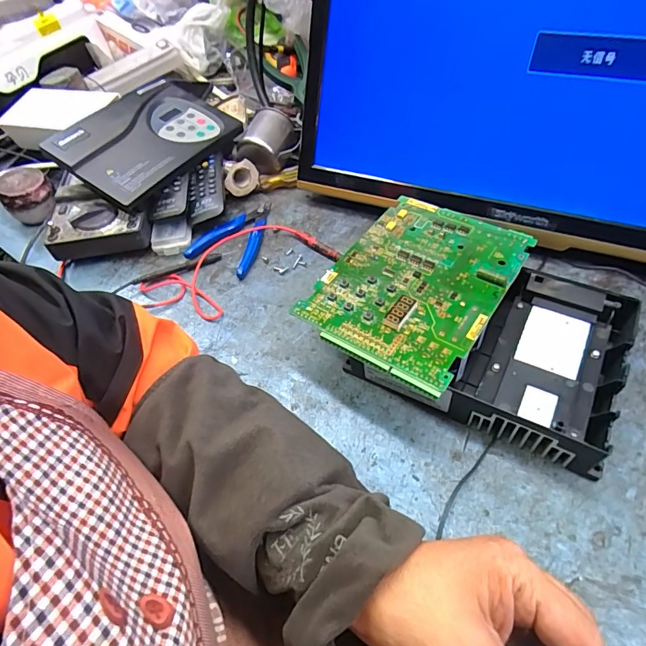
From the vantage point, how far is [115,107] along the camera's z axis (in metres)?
0.554

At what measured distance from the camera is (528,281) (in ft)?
1.288

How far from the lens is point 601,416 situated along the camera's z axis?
31.2cm

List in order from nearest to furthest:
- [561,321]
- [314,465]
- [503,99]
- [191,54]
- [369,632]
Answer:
[369,632], [314,465], [561,321], [503,99], [191,54]

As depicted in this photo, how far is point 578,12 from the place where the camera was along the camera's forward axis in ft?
1.214

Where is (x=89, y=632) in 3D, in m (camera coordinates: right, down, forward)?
(-0.082, 0.108, 0.153)

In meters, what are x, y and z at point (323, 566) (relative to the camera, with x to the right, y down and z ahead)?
(0.000, 0.131, 0.236)

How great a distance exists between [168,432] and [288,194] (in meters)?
0.374

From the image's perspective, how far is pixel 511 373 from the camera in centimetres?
34.1

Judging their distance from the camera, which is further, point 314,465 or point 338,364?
point 338,364

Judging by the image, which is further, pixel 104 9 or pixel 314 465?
pixel 104 9

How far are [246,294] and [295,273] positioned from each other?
0.059 m

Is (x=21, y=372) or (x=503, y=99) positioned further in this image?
(x=503, y=99)

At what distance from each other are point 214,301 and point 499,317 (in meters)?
0.290

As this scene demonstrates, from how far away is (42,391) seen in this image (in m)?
0.234

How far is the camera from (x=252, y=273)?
0.490 m

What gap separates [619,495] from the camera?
316 mm

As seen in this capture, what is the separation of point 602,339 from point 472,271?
12.0cm

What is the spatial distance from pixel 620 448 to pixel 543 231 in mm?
218

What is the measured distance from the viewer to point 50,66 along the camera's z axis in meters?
0.679

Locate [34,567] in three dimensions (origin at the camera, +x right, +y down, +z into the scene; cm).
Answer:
(-9.8, 8.3, 14.9)

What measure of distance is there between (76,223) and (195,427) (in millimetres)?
341

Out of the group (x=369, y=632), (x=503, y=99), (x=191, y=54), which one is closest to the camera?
(x=369, y=632)
